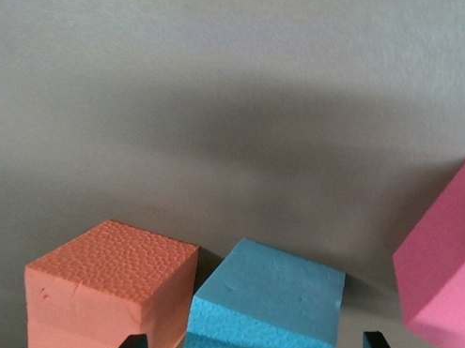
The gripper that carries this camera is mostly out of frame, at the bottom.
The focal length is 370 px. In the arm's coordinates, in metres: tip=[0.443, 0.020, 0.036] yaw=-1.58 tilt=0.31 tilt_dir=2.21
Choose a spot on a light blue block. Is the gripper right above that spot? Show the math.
Light blue block: at (258, 340)
Spot straight below the gripper: (256, 338)
Gap right in the image ≈ 0.008 m
Gap up in the image ≈ 0.015 m
Image right, in the arm's axes = (cos(yaw), sin(yaw)) = (cos(-1.58), sin(-1.58)) = (-0.009, -1.000)
Image up, in the arm's axes = (-sin(yaw), cos(yaw)) = (1.000, -0.009)
Move = gap right × image right + gap up × image up = 0.008 × (-0.009, -1.000) + 0.015 × (1.000, -0.009) = (0.015, -0.008) m
Goal = tip + move = (0.443, 0.020) + (0.015, -0.008) = (0.458, 0.012) m
Distance to move = √(0.015² + (-0.008)²) = 0.017 m
Lined up (within 0.02 m)? 0.017 < 0.02, so yes
